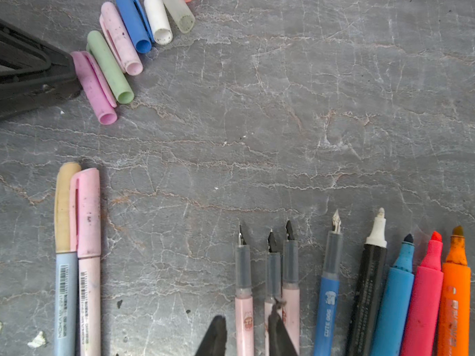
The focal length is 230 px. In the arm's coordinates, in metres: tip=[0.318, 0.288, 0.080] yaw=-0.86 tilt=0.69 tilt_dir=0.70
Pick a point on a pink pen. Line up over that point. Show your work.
Pink pen: pixel (244, 302)
Going straight down, the gripper lands at: (243, 302)
Gap right in the image: about 0.001 m
Gap up in the image: about 0.000 m
Image right, in the arm's axes = (cos(yaw), sin(yaw)) = (cos(-0.86), sin(-0.86)) = (0.652, -0.758)
Image up, in the arm's axes = (-sin(yaw), cos(yaw)) = (0.758, 0.652)
Move = gap right * image right + gap up * image up = 0.001 * (0.652, -0.758) + 0.000 * (0.758, 0.652) = (0.001, -0.001) m
Target = tip + move = (0.318, 0.288) + (0.001, -0.001) = (0.319, 0.287) m
Distance to move = sqrt(0.001^2 + (-0.001)^2) = 0.001 m
Lined up before moving (within 0.02 m)? 0.001 < 0.02, so yes
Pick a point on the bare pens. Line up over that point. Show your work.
Bare pens: pixel (329, 302)
Going straight down, the gripper lands at: (243, 302)
Gap right in the image: about 0.057 m
Gap up in the image: about 0.001 m
Image right, in the arm's axes = (cos(yaw), sin(yaw)) = (cos(-0.86), sin(-0.86)) = (0.652, -0.758)
Image up, in the arm's axes = (-sin(yaw), cos(yaw)) = (0.758, 0.652)
Move = gap right * image right + gap up * image up = 0.057 * (0.652, -0.758) + 0.001 * (0.758, 0.652) = (0.038, -0.043) m
Target = tip + move = (0.318, 0.288) + (0.038, -0.043) = (0.356, 0.245) m
Distance to move = sqrt(0.038^2 + (-0.043)^2) = 0.057 m
Lined up before moving (within 0.02 m)? 0.057 >= 0.02, so no
